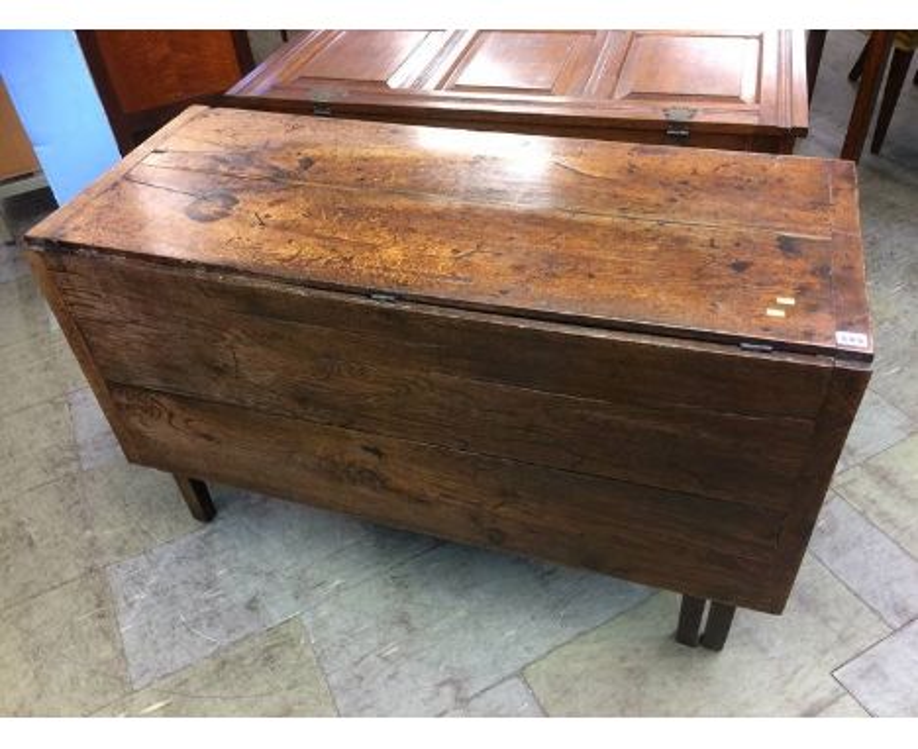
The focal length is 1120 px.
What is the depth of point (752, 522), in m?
1.534
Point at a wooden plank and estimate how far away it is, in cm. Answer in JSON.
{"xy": [479, 230], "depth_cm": 159.2}
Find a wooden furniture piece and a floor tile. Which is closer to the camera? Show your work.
Wooden furniture piece: pixel (481, 338), depth ≈ 148.1 cm
Floor tile: pixel (705, 675), depth ≈ 178.4 cm
Compare the depths: 148.1 < 178.4
Closer: wooden furniture piece
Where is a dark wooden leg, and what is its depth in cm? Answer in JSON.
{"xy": [867, 93], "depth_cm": 265.4}
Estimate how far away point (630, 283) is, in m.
1.477
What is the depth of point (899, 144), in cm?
312.8
